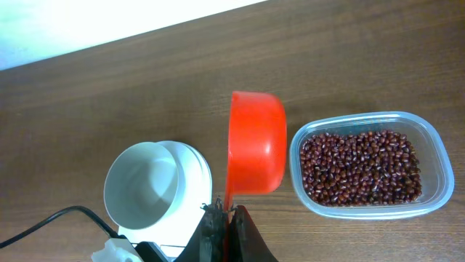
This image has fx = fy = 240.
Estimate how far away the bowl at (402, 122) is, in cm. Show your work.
Actual size ≈ 12.0 cm
Opposite edges: (366, 113), (376, 219)
Apparent size = √((376 − 366)² + (219 − 113)²) = 106 px
Distance = focal length × actual size / apparent size = 240 × 12.0 / 106 = 27.2 cm
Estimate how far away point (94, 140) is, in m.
0.49
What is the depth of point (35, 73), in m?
0.63
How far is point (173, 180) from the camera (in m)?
0.36
